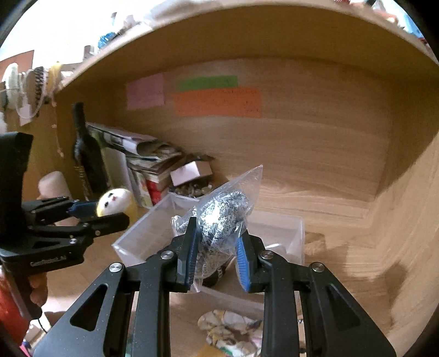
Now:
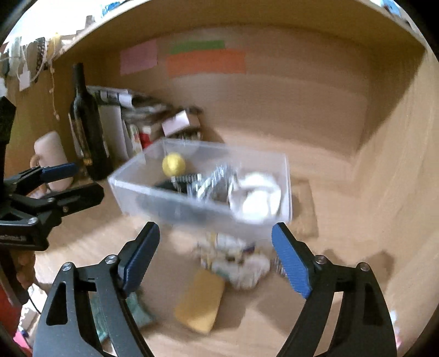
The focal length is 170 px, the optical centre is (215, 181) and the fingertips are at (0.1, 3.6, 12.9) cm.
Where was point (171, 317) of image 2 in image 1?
out of view
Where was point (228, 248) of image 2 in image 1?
[235, 324]
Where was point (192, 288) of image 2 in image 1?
[197, 354]
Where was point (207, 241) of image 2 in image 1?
[214, 317]
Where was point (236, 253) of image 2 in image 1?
[242, 328]
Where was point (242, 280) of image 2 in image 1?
[245, 354]
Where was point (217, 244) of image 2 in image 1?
[224, 320]
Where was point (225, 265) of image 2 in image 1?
[230, 345]
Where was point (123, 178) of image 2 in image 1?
[128, 241]
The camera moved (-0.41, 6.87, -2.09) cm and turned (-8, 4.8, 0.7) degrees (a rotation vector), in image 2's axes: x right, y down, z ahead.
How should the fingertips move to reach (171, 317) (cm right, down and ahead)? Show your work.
In image 1: out of view, so can't triangulate
Depth ≈ 13.6 cm
Right of the camera ≈ -4.9 cm
Down from the camera ≈ 14.8 cm
Offset = (right, down, depth) − fingertips = (-4.9, 14.8, 13.6) − (0.1, 3.6, 12.9) = (-5.0, 11.2, 0.7) cm
Between the fingers? no
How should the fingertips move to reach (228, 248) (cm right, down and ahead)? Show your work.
In image 1: (235, 324)
Lens distortion: too large to triangulate
Depth ≈ 19.5 cm
Right of the camera ≈ 1.6 cm
Down from the camera ≈ 8.1 cm
Offset = (right, down, depth) − fingertips = (1.6, 8.1, 19.5) − (0.1, 3.6, 12.9) = (1.5, 4.5, 6.6) cm
Between the fingers? no
